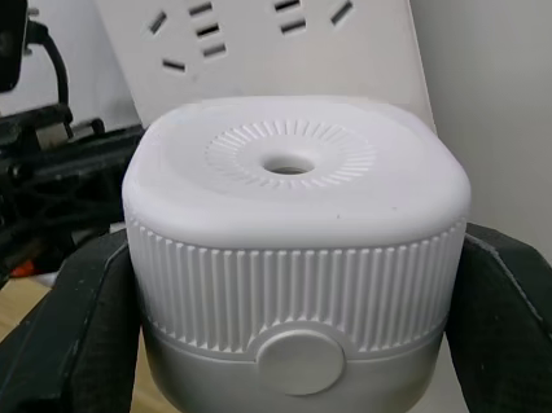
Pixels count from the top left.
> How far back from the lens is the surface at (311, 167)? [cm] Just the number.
8.8
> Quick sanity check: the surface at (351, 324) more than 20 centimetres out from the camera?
no
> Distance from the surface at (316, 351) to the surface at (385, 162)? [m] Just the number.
0.032
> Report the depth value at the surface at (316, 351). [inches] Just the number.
2.9
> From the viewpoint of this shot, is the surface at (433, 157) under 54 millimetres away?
no
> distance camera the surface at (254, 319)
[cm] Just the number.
7.2
